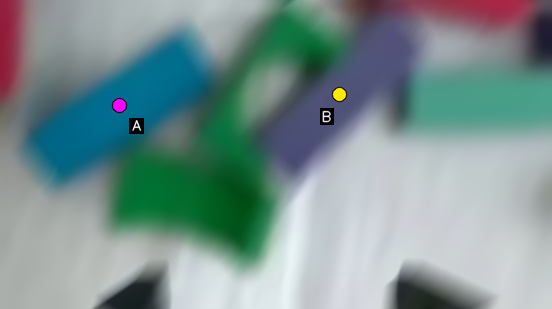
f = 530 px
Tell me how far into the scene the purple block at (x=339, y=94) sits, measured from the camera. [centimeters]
The purple block at (x=339, y=94) sits about 21.0 cm away.
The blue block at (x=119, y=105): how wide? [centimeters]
Around 2.5 cm across.
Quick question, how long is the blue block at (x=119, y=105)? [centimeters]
close to 7.5 cm
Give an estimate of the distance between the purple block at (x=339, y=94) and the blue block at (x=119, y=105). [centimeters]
It comes to 8.6 cm.
